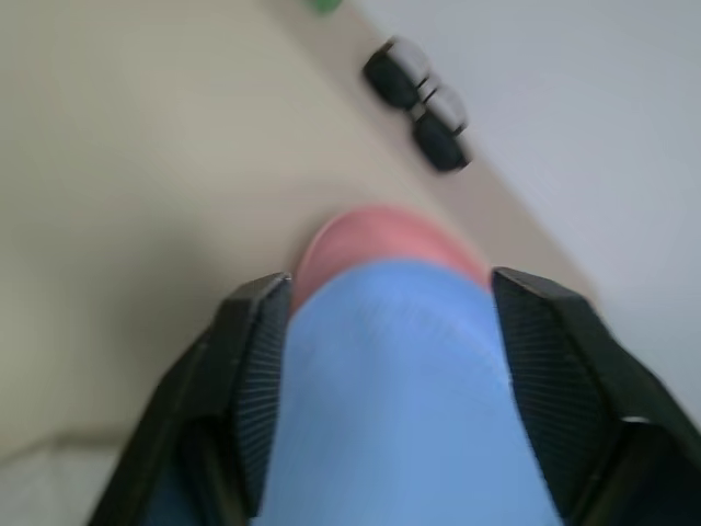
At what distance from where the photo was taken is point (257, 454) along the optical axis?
70mm

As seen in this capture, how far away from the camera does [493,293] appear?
10.0 cm

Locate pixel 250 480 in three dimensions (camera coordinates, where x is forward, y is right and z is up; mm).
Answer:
(67, -15, -34)

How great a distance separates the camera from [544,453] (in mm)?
74

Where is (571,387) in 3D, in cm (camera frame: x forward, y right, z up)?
(6.6, 3.5, -2.0)

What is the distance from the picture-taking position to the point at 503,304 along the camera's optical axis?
9.5cm

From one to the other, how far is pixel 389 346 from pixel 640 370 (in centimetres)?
15.2

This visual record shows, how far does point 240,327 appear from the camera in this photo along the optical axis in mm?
70

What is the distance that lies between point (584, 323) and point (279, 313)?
0.055 m

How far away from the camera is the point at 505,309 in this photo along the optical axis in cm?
9.3

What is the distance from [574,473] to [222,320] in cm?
6.1

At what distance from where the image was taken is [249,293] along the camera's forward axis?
0.082 metres

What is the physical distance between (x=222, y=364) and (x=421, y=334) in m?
0.176

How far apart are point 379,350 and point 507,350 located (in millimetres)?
114

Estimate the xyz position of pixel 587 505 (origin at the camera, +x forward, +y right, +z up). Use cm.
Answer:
(6.5, 3.7, -3.7)

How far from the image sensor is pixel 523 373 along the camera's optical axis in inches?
3.32

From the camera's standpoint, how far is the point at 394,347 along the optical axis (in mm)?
211
